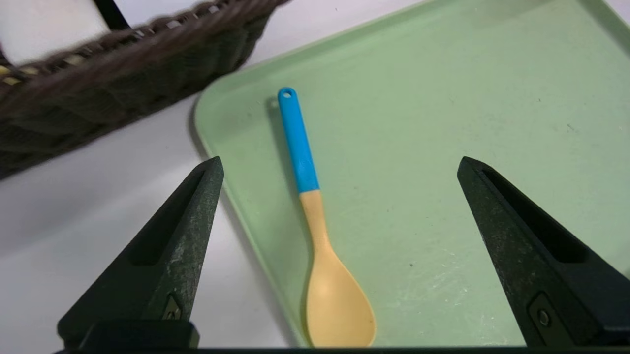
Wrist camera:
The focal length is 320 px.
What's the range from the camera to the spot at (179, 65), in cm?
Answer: 17.6
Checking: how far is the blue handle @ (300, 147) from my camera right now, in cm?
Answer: 22.2
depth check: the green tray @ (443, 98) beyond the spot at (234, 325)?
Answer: Yep.
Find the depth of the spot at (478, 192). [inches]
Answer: 4.2
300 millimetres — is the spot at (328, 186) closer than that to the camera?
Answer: Yep.
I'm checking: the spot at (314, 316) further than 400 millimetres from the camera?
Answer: Nope.
